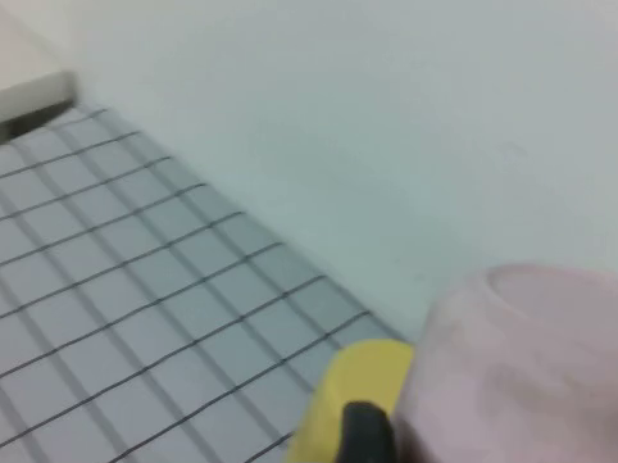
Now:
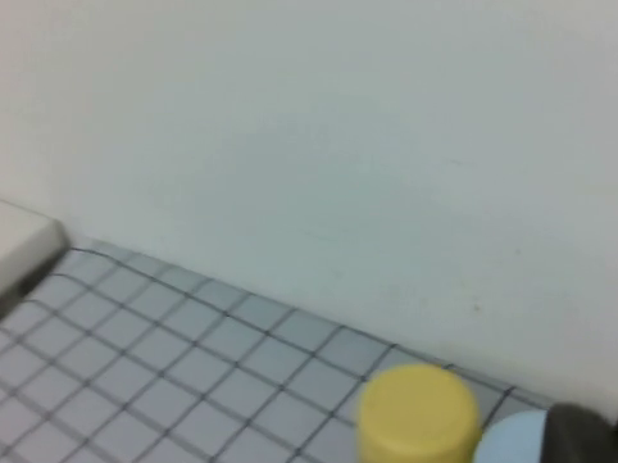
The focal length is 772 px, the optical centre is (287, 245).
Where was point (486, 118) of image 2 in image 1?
[564, 115]
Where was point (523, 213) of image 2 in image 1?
[560, 227]
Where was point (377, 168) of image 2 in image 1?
[425, 129]
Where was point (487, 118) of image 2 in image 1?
[565, 115]
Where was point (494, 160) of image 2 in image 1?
[553, 162]
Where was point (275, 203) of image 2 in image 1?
[302, 129]
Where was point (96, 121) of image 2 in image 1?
out of view
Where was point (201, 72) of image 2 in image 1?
out of view
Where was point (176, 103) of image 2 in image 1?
out of view
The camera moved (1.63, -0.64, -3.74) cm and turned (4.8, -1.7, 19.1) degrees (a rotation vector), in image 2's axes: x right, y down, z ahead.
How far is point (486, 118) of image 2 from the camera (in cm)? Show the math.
Same point in image 1: (564, 115)
Lens distortion: small
With the camera's turn undone = (564, 115) rotated by (-4.8, 1.7, -19.1) degrees = (538, 92)
Shift in x = 538 − 486 = 52 px
Pixels from centre = 538 − 287 = 251 px
Depth = (focal length × move right − pixels from centre × move ahead) / shift = (772 × 1.63 − 251 × (-3.74)) / 52 = (1258.36 − (-938.74)) / 52 = 2197.1 / 52 = 42.3 cm
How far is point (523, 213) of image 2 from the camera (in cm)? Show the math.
Same point in image 1: (560, 227)
Lens distortion: small
With the camera's turn undone = (560, 227) rotated by (-4.8, 1.7, -19.1) degrees = (574, 198)
Shift in x = 574 − 523 = 51 px
Pixels from centre = 574 − 287 = 287 px
Depth = (focal length × move right − pixels from centre × move ahead) / shift = (772 × 1.63 − 287 × (-3.74)) / 51 = (1258.36 − (-1073.38)) / 51 = 2331.74 / 51 = 45.7 cm
